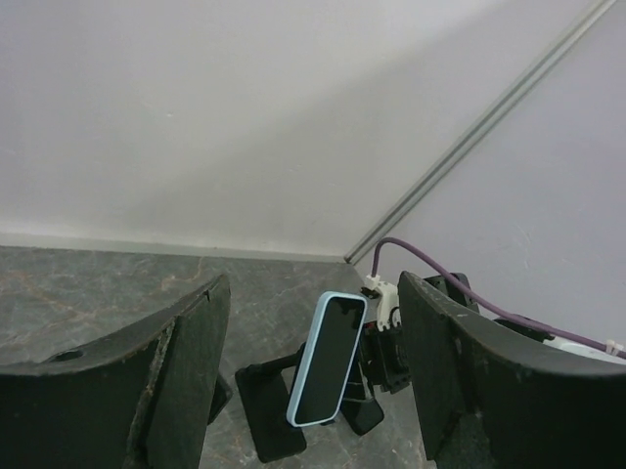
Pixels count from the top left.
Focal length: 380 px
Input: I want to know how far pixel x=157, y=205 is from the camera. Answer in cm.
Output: Approximately 53.7 centimetres
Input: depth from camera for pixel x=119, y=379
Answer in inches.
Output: Approximately 2.6 inches
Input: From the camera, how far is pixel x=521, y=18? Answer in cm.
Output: Approximately 62.8 centimetres
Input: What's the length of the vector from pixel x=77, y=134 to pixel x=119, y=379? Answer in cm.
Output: Approximately 43.0 centimetres
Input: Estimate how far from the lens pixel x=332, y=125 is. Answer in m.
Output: Approximately 0.594 metres
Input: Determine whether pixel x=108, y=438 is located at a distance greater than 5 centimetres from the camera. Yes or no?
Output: Yes
